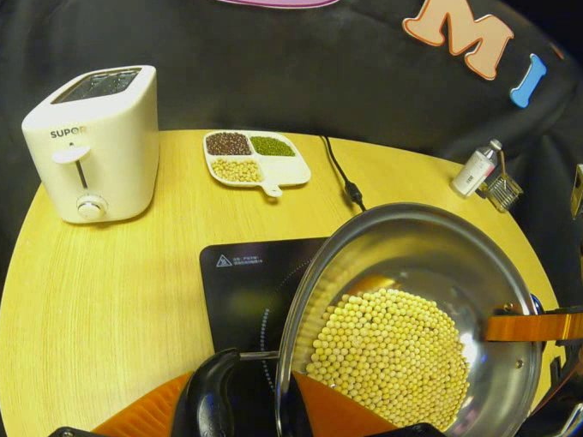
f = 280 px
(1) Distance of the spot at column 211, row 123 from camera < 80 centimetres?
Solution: Yes.
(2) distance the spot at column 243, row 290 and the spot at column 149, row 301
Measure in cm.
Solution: Best guess: 9.3 centimetres.
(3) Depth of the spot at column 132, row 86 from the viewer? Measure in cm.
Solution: Roughly 22.6 centimetres.
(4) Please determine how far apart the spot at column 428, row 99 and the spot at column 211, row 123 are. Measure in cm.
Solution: Close to 47.8 centimetres.
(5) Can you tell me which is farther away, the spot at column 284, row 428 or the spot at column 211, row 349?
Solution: I'd go with the spot at column 211, row 349.
